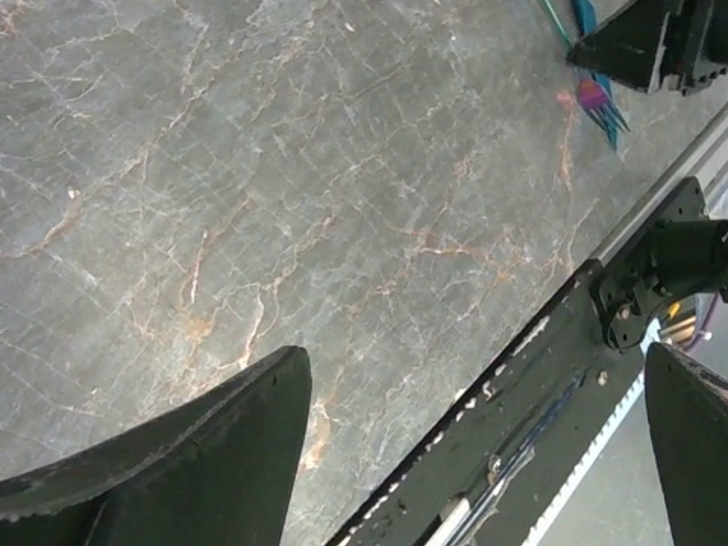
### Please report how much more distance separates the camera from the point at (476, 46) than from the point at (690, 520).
320 mm.

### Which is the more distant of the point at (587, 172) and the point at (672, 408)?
The point at (587, 172).

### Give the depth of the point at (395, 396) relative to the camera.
384 mm.

